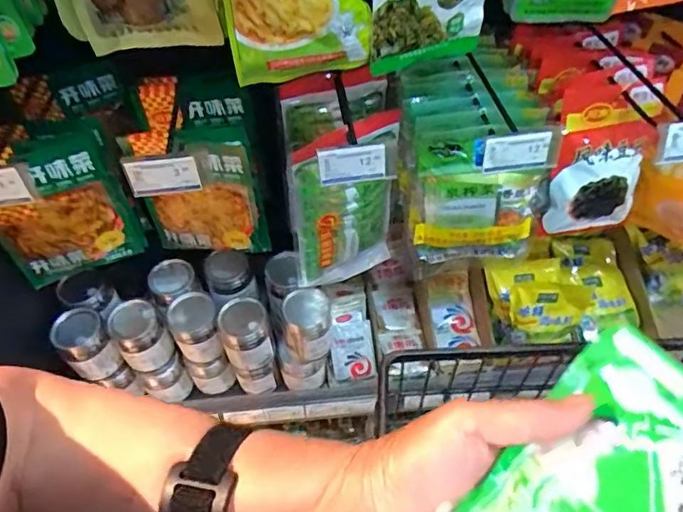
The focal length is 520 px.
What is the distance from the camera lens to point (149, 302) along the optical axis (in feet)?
2.503

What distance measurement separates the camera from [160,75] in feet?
2.161

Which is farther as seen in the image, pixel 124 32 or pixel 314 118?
pixel 314 118

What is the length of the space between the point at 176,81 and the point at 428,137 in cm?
31.5

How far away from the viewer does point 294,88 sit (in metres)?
0.645

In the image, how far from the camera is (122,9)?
0.582 m

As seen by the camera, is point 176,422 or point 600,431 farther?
point 176,422

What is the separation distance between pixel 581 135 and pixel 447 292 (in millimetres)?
391

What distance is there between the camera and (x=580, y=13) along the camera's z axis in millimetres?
532

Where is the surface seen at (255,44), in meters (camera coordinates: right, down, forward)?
(-0.084, -0.206, 0.510)

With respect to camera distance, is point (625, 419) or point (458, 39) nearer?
point (625, 419)

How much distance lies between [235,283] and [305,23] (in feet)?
1.347

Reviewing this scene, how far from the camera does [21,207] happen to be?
597mm

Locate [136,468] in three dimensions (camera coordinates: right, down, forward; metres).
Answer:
(-0.105, 0.109, 0.268)

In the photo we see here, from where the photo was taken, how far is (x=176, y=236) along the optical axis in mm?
697

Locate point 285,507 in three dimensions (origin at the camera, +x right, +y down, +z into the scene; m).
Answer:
(-0.026, 0.119, 0.247)

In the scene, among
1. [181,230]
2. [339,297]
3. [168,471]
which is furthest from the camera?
[339,297]

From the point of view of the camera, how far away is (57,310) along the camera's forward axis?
0.772 meters

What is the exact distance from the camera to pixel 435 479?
9.07 inches

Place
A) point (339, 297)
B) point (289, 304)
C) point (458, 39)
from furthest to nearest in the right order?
point (339, 297)
point (289, 304)
point (458, 39)

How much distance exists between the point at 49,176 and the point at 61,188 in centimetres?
2.2

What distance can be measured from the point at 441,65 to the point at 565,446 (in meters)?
0.554

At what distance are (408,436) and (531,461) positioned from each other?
56 mm
